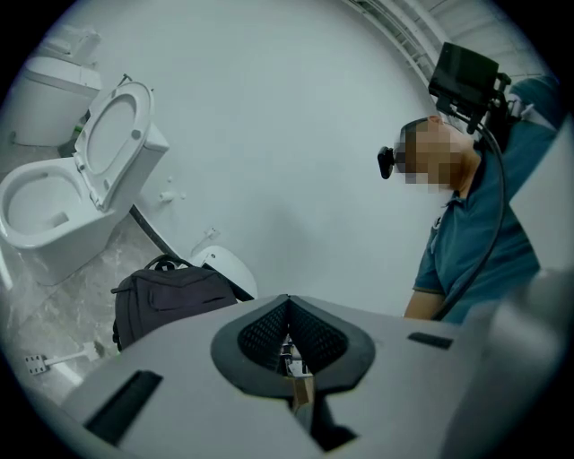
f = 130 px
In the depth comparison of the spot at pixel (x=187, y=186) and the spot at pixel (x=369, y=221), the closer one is the spot at pixel (x=187, y=186).
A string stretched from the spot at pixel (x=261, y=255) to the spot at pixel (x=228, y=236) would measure 25cm.
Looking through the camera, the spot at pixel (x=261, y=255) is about 88cm away.
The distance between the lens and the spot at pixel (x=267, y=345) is 8cm.
